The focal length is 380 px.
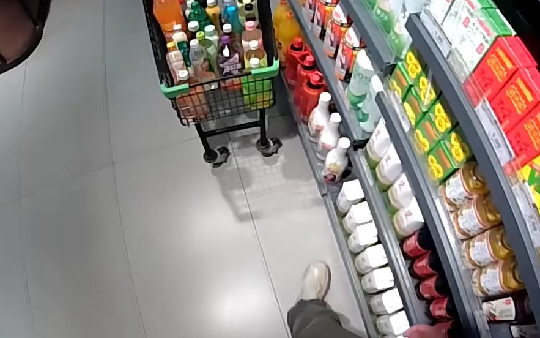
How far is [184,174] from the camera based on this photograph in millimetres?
1745

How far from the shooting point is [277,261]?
1527 millimetres

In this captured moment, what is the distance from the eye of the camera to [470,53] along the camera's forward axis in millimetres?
519

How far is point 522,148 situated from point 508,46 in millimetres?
150

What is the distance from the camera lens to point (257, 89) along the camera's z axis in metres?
1.175

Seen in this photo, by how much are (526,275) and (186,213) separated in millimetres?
1386

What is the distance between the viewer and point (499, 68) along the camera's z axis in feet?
1.527

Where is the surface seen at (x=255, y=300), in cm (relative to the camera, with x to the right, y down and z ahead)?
(-6.4, 53.3, 147.2)

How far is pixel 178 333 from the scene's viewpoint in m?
1.435

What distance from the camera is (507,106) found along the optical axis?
1.554 feet

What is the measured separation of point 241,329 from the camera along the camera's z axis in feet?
4.677

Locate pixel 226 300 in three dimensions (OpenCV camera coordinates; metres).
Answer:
(-0.184, 0.534, 1.472)

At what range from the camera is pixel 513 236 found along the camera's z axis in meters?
0.492

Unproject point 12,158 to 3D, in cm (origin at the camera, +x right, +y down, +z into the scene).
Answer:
(-142.6, -9.7, 172.8)
